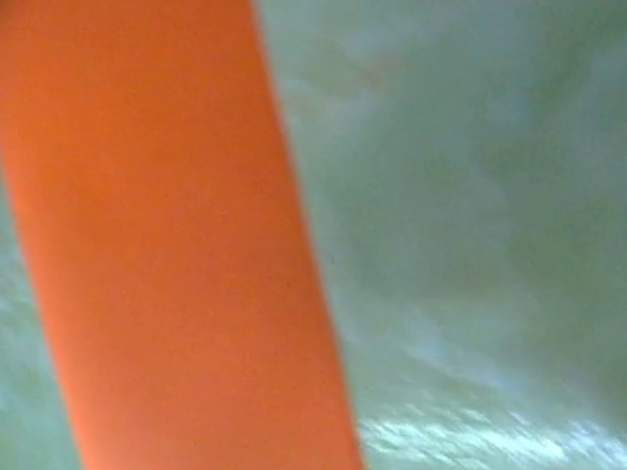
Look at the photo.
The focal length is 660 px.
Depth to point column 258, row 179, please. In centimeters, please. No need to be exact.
14 cm
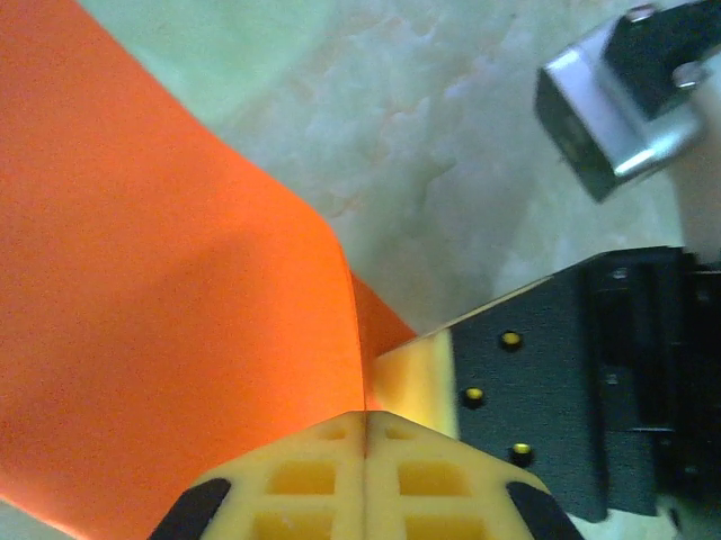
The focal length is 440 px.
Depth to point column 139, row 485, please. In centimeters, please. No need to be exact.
11 cm
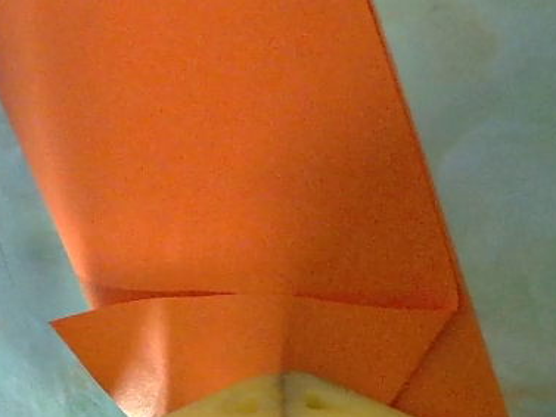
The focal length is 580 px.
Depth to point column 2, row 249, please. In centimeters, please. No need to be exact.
19 cm
